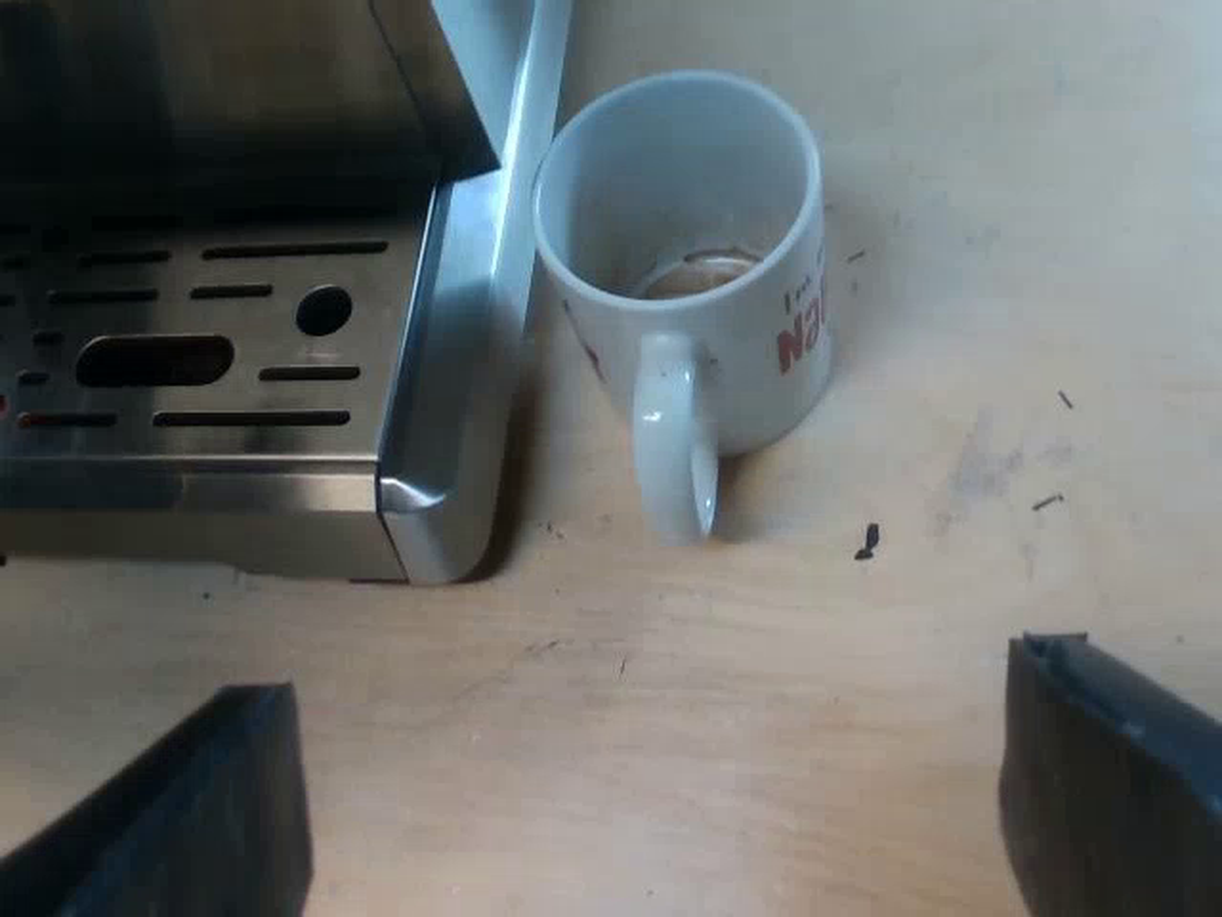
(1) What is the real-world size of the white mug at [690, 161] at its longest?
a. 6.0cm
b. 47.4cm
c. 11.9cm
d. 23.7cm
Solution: c
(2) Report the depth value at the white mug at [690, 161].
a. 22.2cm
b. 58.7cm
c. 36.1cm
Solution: c
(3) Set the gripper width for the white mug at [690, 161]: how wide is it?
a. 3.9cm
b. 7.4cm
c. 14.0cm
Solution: b
